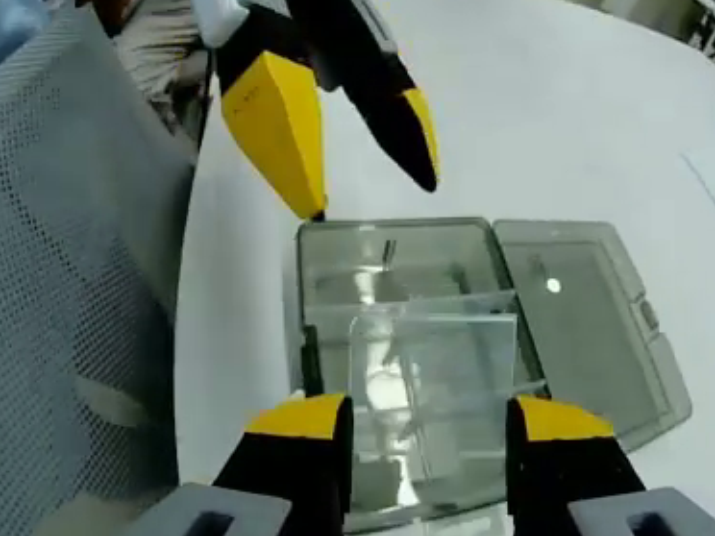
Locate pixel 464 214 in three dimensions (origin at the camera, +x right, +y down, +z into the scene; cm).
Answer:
(8.0, -4.0, 29.6)

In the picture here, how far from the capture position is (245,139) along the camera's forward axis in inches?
4.24

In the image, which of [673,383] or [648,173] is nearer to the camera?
[673,383]

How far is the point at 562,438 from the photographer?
80 mm

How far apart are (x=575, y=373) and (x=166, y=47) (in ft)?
3.29

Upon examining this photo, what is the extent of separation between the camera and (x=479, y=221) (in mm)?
236

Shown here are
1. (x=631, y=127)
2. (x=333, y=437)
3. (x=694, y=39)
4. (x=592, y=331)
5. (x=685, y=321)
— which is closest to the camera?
(x=333, y=437)

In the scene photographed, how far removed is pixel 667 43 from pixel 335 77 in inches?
39.85

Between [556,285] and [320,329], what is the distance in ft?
0.49

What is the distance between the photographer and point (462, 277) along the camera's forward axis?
0.853ft

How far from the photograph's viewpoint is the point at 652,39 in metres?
0.65

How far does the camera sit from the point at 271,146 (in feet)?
0.34

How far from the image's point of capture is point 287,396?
21.8 centimetres

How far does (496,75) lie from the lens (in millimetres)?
415

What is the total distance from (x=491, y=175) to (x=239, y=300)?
22.4 centimetres

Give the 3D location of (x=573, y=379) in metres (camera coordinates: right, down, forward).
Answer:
(0.122, 0.069, 0.206)

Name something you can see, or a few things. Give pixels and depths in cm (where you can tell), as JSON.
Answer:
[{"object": "mesh chair", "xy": [6, 364]}, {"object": "box", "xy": [343, 258], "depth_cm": 25.3}, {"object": "clear divider", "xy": [433, 325]}]
